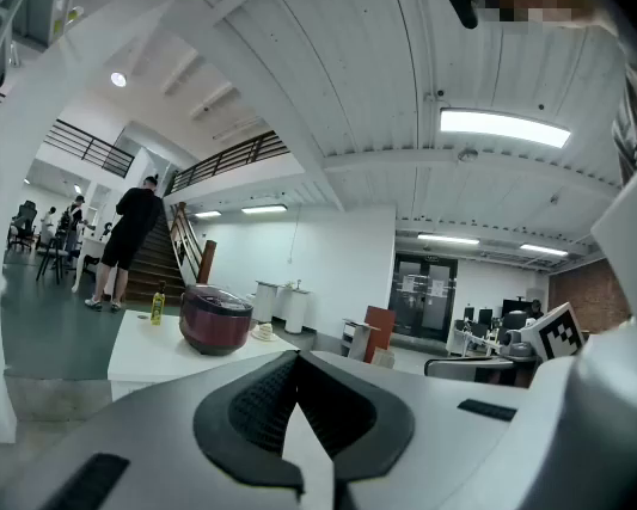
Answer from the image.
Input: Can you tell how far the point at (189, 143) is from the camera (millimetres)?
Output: I'd say 5334 mm.
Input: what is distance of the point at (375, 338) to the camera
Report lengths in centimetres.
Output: It's 265.4 cm away.
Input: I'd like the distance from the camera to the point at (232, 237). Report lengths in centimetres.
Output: About 457.4 cm from the camera.
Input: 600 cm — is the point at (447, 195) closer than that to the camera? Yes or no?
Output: yes
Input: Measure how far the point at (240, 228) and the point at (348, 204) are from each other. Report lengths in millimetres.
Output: About 2857 mm apart.
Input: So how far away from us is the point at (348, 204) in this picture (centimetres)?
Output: Its depth is about 352.2 cm.
